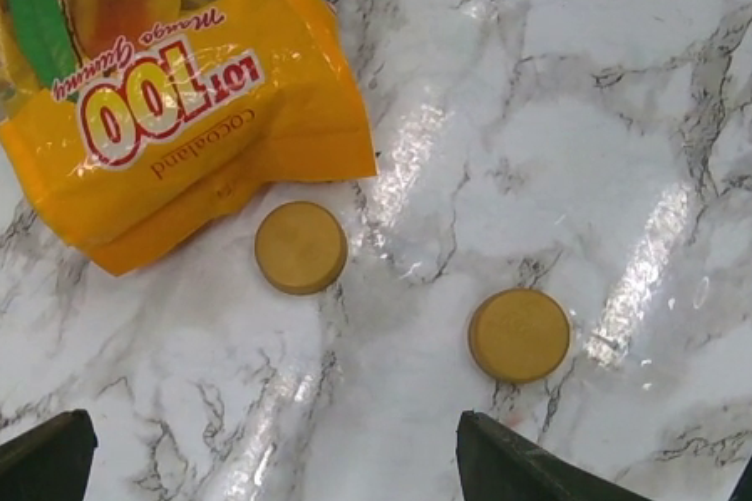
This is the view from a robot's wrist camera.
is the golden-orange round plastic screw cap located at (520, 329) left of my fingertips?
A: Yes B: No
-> B: No
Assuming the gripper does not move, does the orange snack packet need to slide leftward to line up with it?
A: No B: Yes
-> A: No
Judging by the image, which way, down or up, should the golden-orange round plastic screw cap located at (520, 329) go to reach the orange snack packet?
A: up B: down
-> A: up
